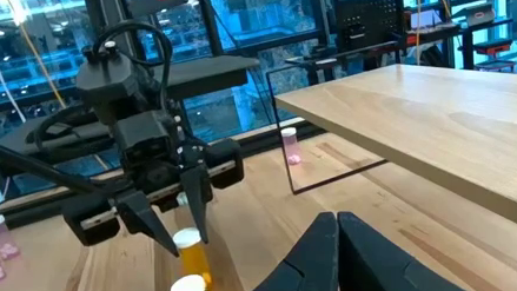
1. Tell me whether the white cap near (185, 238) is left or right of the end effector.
left
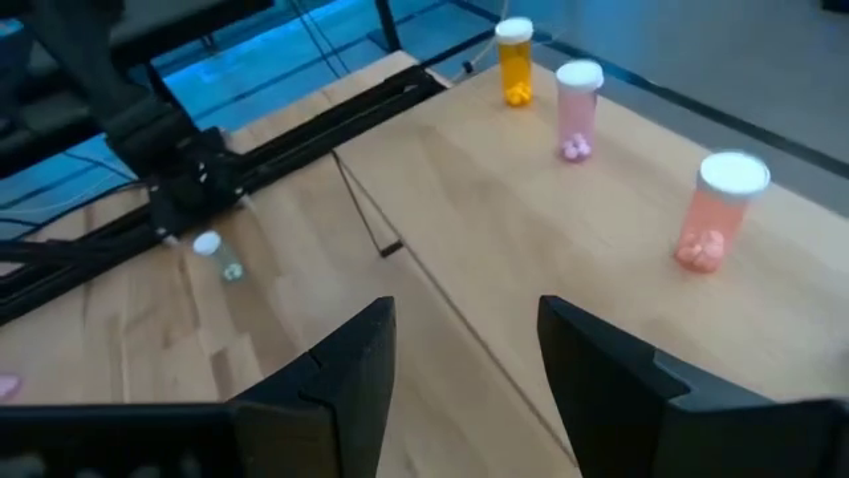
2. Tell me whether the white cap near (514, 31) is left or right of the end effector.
right
